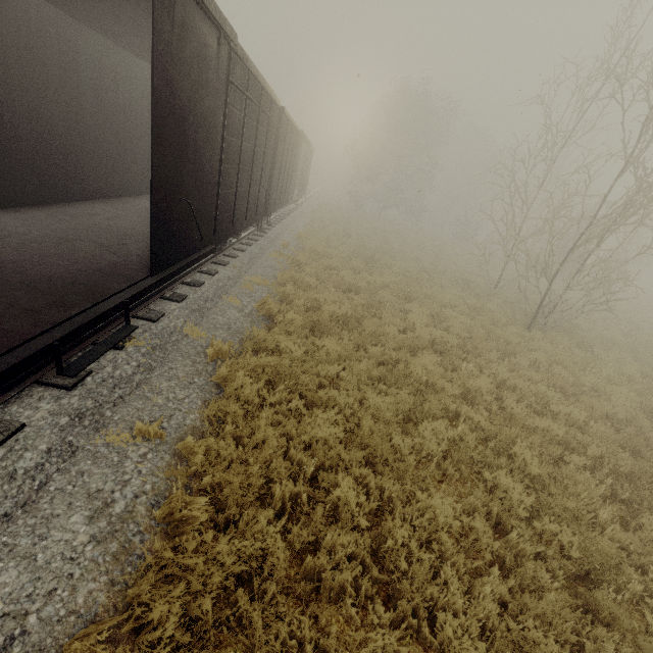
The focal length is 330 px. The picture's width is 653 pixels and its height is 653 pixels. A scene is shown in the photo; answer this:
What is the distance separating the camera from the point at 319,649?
9.39ft

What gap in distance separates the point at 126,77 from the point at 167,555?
10.4 metres

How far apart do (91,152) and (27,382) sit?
614 centimetres

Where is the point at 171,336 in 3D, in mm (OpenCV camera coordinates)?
(-2752, 173, 5812)

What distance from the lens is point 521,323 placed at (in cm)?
1291

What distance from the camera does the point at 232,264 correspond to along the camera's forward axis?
1001 centimetres

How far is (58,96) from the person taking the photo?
634 centimetres

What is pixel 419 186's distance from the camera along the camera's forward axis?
3422 cm

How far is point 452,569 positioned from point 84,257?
612 centimetres

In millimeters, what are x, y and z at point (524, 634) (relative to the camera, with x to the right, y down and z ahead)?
(1847, 2863, 3039)

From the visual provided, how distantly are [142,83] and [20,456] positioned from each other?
9.75 meters

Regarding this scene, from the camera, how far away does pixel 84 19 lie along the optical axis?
6.38 meters

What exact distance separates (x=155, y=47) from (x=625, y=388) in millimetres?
12460

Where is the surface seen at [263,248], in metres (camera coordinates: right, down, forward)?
(-2.51, -3.12, 13.05)

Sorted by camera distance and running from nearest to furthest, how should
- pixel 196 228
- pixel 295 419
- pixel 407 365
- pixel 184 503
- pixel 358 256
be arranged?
pixel 184 503
pixel 295 419
pixel 196 228
pixel 407 365
pixel 358 256

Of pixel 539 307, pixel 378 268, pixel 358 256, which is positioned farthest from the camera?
pixel 358 256

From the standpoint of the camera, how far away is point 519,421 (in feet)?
20.1

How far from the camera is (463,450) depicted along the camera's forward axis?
523cm

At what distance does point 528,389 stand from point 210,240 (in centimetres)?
781

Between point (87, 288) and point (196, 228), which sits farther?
point (196, 228)

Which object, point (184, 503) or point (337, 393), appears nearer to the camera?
point (184, 503)

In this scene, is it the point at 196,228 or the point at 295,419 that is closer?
the point at 295,419

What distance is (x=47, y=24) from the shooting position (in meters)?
5.80
